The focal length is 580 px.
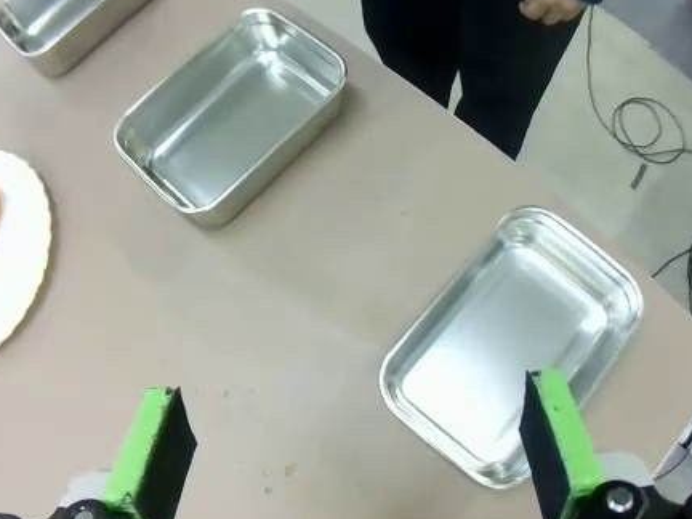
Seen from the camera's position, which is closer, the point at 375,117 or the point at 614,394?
the point at 614,394

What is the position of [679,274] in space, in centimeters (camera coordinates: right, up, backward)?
(83.0, -3.5, -127.7)

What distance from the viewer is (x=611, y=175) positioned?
1383 mm

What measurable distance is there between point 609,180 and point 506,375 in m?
1.148

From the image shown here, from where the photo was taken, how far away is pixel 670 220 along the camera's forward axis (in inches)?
52.25

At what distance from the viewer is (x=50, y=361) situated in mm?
449

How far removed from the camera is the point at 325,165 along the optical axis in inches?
19.17

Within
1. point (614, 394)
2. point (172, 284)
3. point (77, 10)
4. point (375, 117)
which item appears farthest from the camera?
point (77, 10)

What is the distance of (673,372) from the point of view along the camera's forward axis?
417mm

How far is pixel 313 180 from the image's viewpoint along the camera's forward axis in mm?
484

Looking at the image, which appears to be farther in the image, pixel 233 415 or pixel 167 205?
pixel 167 205

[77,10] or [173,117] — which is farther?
[77,10]

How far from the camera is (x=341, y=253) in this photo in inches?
18.20

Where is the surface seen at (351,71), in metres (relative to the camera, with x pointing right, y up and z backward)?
(0.005, 0.172, -0.513)

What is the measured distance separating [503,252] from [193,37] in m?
0.363

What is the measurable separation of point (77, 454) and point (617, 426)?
43.5 centimetres

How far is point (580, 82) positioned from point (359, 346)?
134.3 centimetres

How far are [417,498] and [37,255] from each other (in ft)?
1.240

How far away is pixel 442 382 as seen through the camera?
0.421m

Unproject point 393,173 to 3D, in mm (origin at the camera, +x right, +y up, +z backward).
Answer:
(40, 72, -481)

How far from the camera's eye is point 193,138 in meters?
0.504

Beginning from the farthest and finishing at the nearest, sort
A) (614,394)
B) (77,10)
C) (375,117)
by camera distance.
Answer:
(77,10) → (375,117) → (614,394)

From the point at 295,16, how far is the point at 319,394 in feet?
1.151
